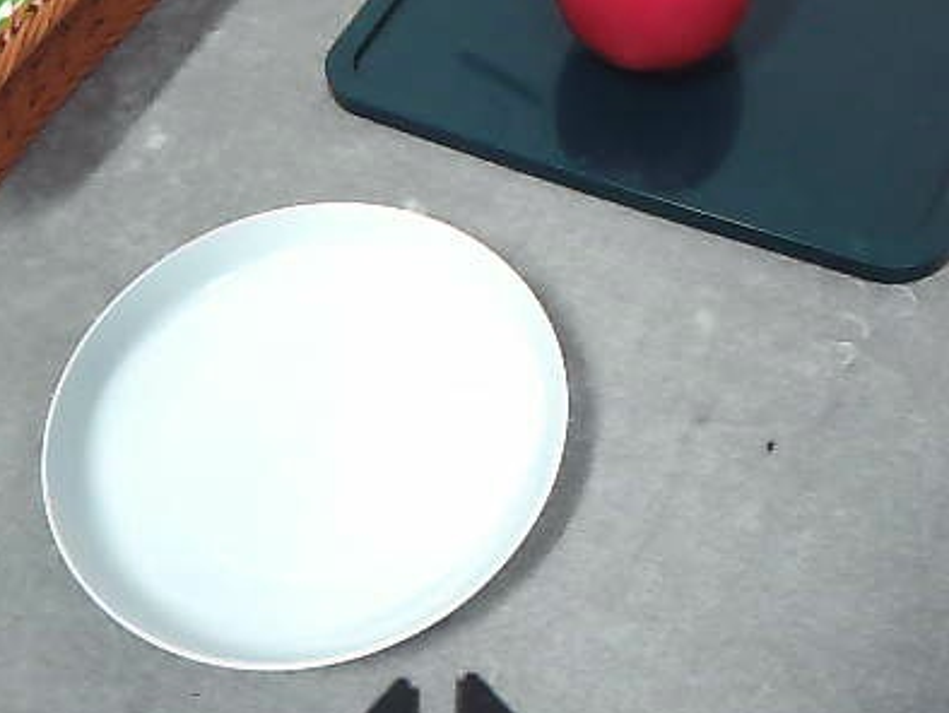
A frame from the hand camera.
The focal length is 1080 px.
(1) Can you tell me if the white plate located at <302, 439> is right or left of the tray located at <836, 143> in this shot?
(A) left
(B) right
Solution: A
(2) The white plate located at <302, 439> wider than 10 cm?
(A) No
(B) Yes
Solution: B
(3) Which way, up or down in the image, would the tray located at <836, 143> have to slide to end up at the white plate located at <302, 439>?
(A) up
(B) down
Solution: B
